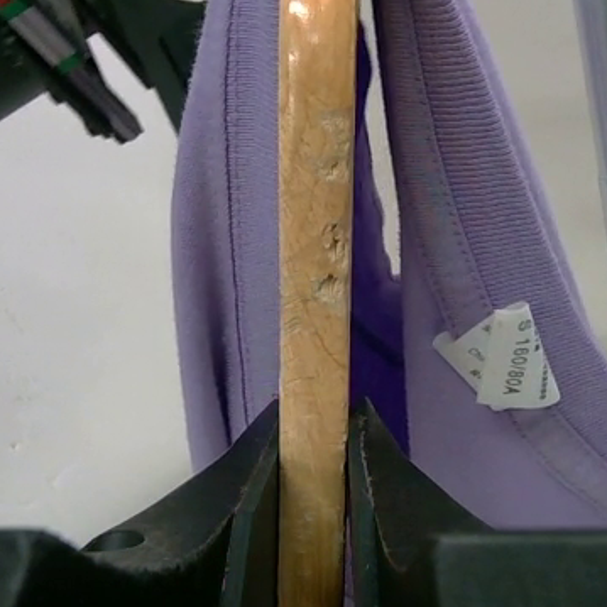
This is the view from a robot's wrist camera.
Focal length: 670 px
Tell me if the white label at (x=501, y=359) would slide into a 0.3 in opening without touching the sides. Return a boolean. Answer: False
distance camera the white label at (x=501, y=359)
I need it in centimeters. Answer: ~14.5 cm
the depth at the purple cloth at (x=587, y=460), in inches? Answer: ~6.1 in
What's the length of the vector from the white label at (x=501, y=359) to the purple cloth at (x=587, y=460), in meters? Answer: ~0.034 m
